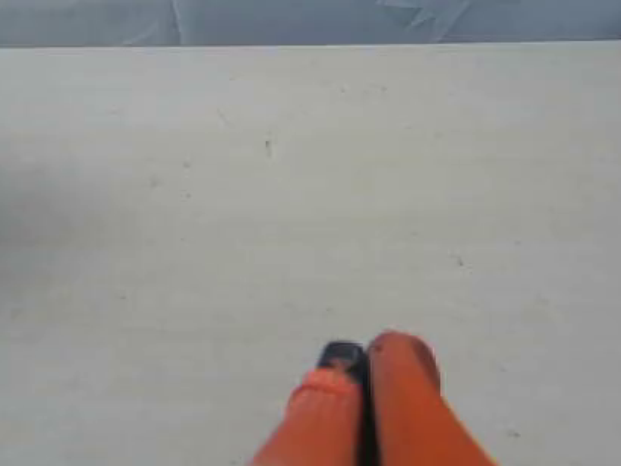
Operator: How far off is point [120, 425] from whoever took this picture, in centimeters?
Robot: roughly 35.6 cm
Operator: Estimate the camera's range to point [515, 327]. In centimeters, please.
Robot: roughly 38.5 cm
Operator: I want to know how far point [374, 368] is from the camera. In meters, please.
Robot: roughly 0.105 m
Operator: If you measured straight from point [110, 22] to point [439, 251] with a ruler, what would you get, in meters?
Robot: roughly 0.479 m
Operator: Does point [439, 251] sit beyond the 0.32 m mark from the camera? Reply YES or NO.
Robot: YES
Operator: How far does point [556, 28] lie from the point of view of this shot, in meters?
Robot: roughly 0.713 m
